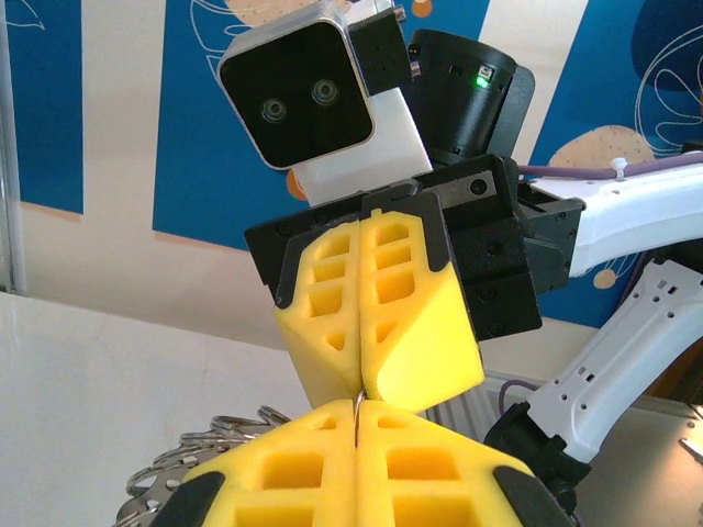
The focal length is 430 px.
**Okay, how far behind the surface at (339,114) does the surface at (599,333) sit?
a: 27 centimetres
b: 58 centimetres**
a

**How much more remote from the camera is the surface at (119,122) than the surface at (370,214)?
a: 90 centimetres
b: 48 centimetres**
b

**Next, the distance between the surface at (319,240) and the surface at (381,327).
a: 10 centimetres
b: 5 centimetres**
b

